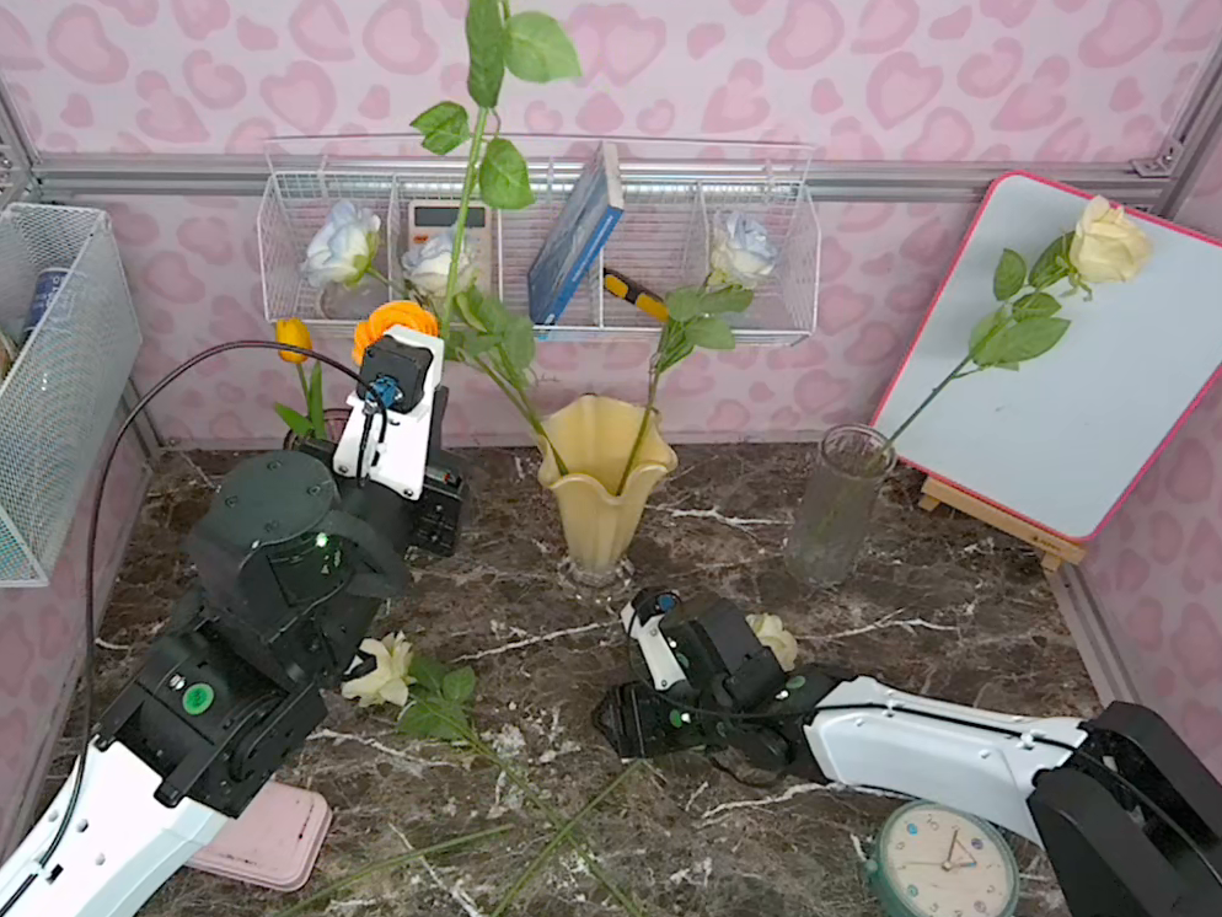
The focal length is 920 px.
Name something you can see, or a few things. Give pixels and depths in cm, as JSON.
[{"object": "blue white rose two", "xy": [743, 251], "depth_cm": 83.8}, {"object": "blue white rose one", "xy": [342, 251], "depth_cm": 80.6}, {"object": "clear glass vase", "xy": [845, 480], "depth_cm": 94.9}, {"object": "pink framed whiteboard", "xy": [1097, 438], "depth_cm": 96.7}, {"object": "yellow utility knife", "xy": [622, 287], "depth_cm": 99.9}, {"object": "green alarm clock", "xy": [941, 890], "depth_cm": 82.8}]
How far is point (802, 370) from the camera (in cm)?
119.0
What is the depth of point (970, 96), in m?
0.929
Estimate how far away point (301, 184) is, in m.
0.954
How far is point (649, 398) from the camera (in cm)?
94.8
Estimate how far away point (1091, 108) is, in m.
0.936
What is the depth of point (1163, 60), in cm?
89.8
